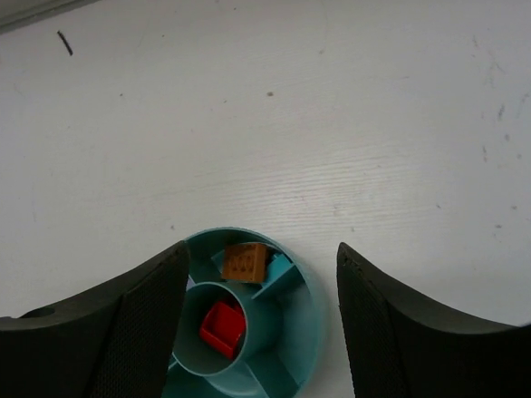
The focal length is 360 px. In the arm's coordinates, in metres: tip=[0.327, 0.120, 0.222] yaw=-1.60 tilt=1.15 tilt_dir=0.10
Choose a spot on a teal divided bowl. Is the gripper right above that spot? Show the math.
Teal divided bowl: pixel (210, 388)
Going straight down, the gripper lands at: (332, 279)
Gap right in the image ≈ -0.106 m
Gap up in the image ≈ -0.096 m
Image right, in the arm's axes = (cos(yaw), sin(yaw)) = (cos(-1.60), sin(-1.60)) = (-0.029, -1.000)
Image up, in the arm's axes = (-sin(yaw), cos(yaw)) = (1.000, -0.029)
Move = gap right · image right + gap up · image up = -0.106 · (-0.029, -1.000) + (-0.096) · (1.000, -0.029) = (-0.093, 0.109) m
New position = tip + move = (0.327, 0.120) + (-0.093, 0.109) = (0.234, 0.229) m
Length of the move = √((-0.093)² + 0.109²) = 0.143 m
Lined up (within 0.02 m)? 0.143 ≥ 0.02, so no
